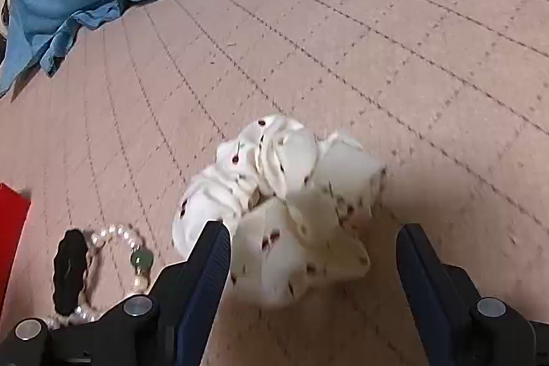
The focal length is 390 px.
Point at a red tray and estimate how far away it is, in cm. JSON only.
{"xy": [2, 239], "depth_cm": 25.2}
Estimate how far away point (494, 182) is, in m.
0.137
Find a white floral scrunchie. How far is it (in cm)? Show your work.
Location: (292, 196)
Endpoints: (252, 303), (307, 128)
Size in the image = sqrt((307 - 252)**2 + (303 - 128)**2) = 183 px
Physical size ~ 7.1 cm
Depth = focal length * physical size / size in the image = 390 * 7.1 / 183 = 15.1 cm
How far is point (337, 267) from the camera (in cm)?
12.9
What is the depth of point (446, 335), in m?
0.070
